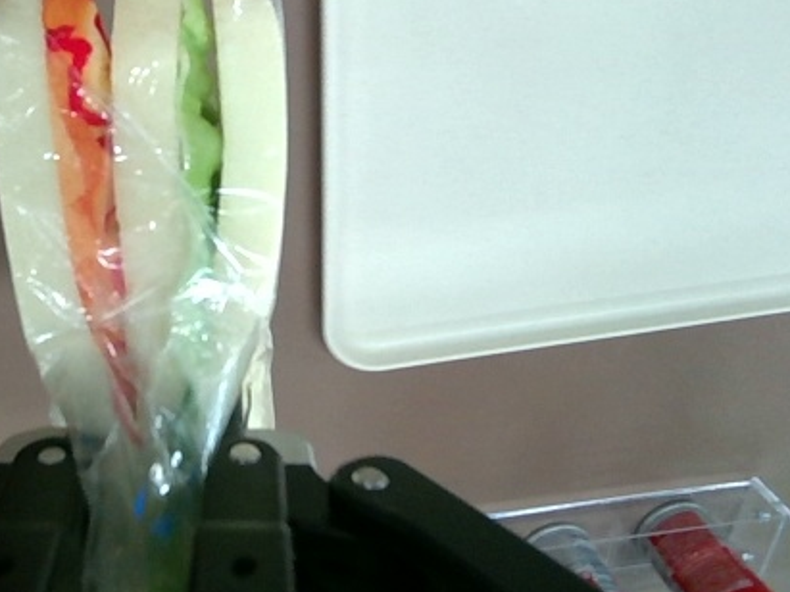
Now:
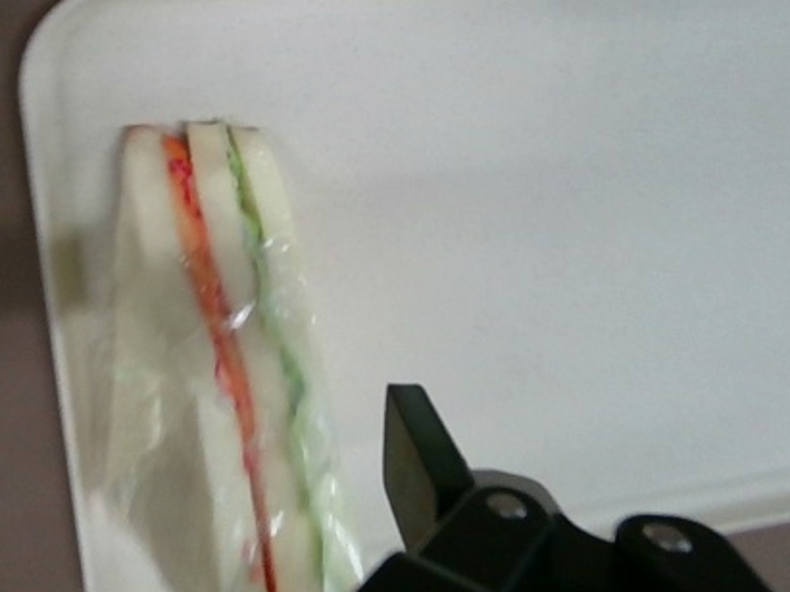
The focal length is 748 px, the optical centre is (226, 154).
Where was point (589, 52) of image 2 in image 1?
out of view
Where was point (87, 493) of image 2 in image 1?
[331, 256]
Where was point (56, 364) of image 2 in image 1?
[321, 155]
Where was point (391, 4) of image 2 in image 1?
out of view
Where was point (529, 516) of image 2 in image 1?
on the gripper
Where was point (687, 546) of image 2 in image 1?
on the gripper
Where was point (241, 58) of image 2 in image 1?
out of view
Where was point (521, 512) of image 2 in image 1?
on the gripper
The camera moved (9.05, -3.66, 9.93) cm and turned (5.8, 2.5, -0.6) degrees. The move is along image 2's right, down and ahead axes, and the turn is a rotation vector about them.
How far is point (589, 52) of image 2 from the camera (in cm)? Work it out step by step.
Match in image 1: out of view, so can't triangulate
Depth by eye ≈ 27.1 cm
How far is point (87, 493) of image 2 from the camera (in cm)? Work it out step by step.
Match in image 1: (331, 256)
Lens distortion: small
Without the rotation = (331, 256) rotated by (-5.8, -2.5, 0.6) degrees = (298, 335)
Shift in x = 298 − 87 = 211 px
Pixels from centre = 298 − 226 = 72 px
Depth = (focal length × move right − pixels from centre × move ahead) ÷ shift = (748 × 9.05 − 72 × 9.93) ÷ 211 = (6769.4 − 714.96) ÷ 211 = 6054.44 ÷ 211 = 28.7 cm
